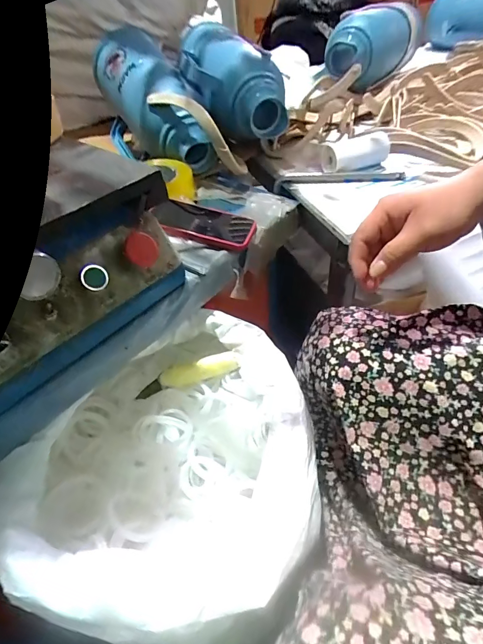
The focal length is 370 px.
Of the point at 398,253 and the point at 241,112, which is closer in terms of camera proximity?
the point at 398,253

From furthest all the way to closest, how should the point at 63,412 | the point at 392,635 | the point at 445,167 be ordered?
the point at 445,167 > the point at 63,412 > the point at 392,635

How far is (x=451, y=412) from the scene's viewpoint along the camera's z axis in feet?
1.212

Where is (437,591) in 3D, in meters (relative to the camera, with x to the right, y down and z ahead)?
(0.139, 0.192, 0.264)

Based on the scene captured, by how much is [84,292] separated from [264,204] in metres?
0.348

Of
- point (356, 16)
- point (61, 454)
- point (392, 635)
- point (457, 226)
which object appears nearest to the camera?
point (392, 635)

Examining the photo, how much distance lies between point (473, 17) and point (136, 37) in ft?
2.827

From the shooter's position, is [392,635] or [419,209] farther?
[419,209]

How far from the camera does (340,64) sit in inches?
32.33

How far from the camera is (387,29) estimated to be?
91.0cm

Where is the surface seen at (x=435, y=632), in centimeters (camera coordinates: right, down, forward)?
(12.0, 19.2, 22.9)

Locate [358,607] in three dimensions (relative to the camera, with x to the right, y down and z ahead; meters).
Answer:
(0.078, 0.190, 0.247)

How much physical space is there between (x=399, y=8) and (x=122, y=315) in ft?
3.158

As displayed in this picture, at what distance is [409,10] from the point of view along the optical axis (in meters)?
0.867

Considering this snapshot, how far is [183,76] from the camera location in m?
0.689

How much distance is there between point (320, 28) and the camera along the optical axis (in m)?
1.390

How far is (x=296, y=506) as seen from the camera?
385mm

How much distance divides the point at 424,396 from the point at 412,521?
127mm

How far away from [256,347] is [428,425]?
0.248m

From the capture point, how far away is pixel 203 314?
0.580 metres

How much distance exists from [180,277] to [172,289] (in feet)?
0.062

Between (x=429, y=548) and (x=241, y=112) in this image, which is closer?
(x=429, y=548)

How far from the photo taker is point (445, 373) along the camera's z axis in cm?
37.5
